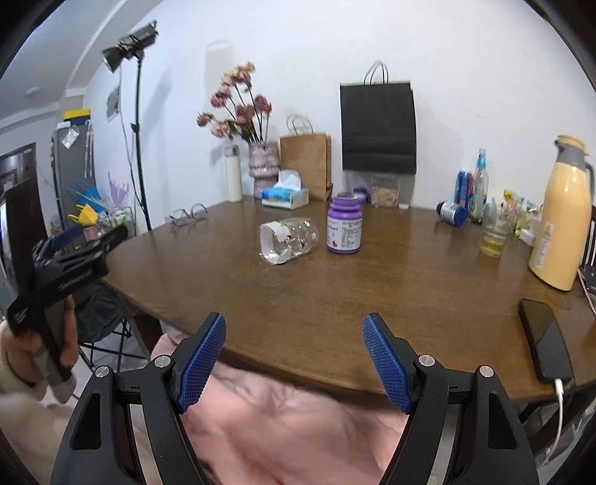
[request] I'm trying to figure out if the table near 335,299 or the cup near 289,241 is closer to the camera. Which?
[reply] The table.
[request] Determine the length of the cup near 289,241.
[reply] Looks like 10.6 cm.
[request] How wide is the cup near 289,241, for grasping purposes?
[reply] Around 7.0 cm, I'd say.
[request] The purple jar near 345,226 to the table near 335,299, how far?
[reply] Around 14.8 cm, point to point.
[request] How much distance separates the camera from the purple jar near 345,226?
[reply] Looks like 38.6 cm.
